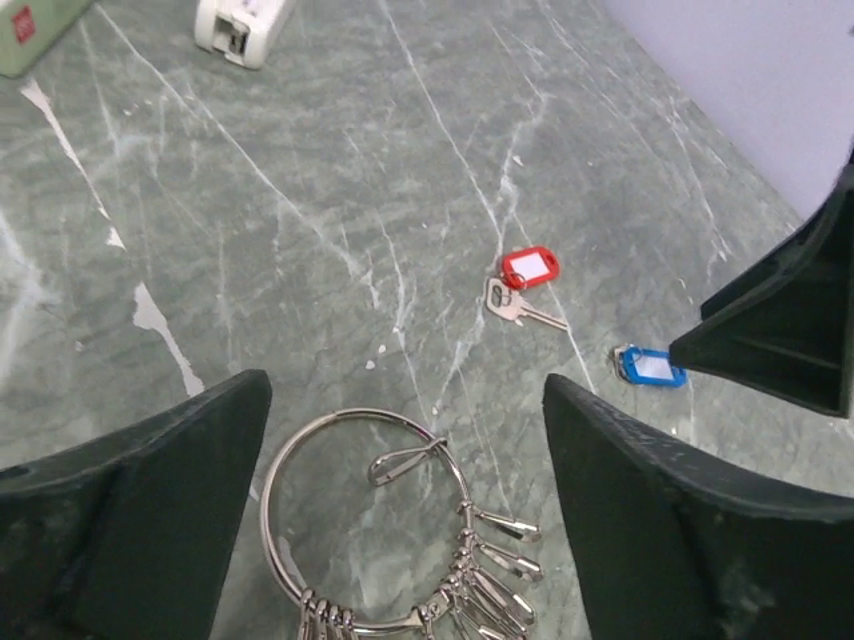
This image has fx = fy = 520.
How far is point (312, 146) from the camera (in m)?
0.287
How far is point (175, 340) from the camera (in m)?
0.201
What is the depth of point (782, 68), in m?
0.556
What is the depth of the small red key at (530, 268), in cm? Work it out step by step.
Actual size: about 2.3 cm
Endpoints: (524, 249), (535, 285)
Size in pixels = sqrt((535 - 524)^2 + (285 - 249)^2) = 38 px
Distance from the camera = focal length * actual size / size in pixels = 520 * 2.3 / 38 = 31.5 cm
